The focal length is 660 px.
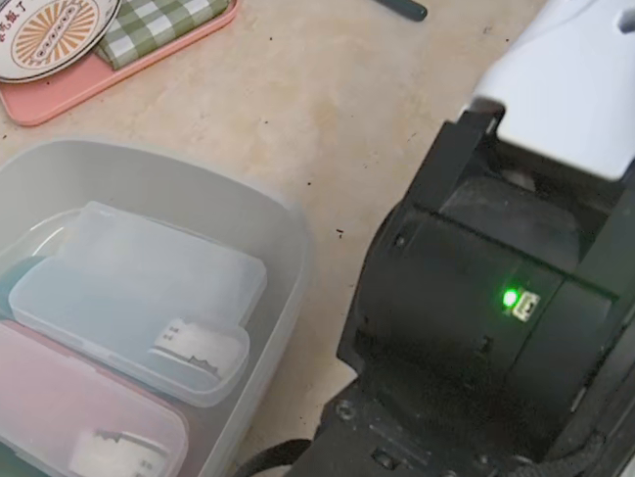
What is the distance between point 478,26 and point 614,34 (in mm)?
552

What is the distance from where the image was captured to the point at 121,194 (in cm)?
60.7

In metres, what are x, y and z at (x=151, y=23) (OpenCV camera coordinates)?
(-0.194, -0.228, 0.759)

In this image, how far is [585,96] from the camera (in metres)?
0.206

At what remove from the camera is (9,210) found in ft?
1.874

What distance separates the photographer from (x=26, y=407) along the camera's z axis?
0.449 metres

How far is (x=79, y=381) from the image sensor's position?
0.469 meters

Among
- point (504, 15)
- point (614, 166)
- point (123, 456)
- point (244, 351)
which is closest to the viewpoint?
point (614, 166)

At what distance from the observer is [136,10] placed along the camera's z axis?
76.9 centimetres

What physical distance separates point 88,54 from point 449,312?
66.1 cm

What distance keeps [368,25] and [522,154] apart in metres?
0.569

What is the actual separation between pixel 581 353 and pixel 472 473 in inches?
2.18

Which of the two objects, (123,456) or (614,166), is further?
(123,456)

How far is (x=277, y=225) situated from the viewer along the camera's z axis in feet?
1.772

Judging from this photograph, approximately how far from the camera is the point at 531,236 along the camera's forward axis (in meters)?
0.202

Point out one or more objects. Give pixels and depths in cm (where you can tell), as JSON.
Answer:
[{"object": "storage box", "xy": [282, 220], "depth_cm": 53.0}, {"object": "blue see-through case", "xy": [118, 310]}, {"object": "pink see-through case", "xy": [47, 402]}]

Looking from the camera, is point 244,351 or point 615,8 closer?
point 615,8

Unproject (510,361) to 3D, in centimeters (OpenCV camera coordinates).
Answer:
(5.1, 3.4, 20.0)
